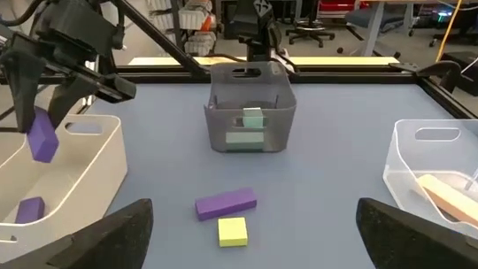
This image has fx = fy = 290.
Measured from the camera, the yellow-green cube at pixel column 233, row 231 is 32 centimeters away.
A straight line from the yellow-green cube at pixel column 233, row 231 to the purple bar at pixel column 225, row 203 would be 4 centimeters long.
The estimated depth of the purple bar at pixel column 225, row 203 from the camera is 35 centimeters.
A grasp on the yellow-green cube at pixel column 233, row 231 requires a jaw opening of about 3 centimeters.
